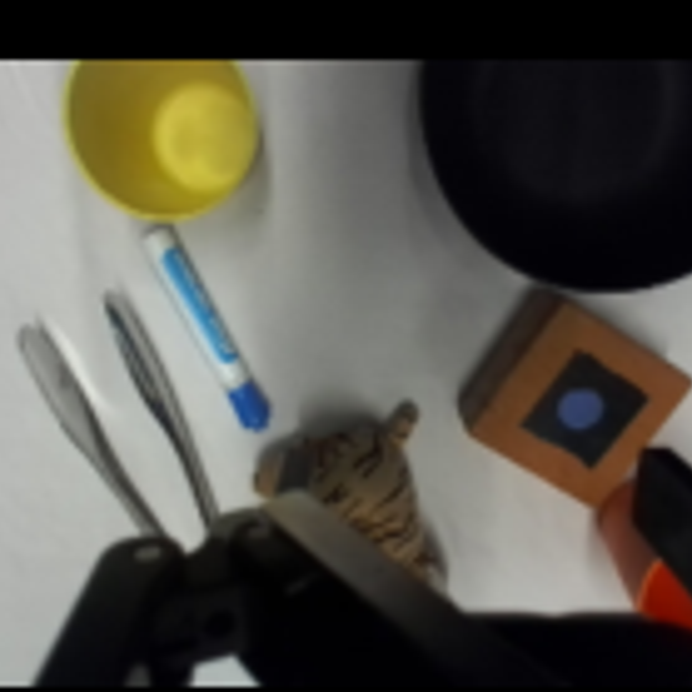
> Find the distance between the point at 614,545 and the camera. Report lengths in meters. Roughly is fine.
0.33
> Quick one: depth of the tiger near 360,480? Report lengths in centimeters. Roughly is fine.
32
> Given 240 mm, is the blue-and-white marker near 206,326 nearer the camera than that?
nope
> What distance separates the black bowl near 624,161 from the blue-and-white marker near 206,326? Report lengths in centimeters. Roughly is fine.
24
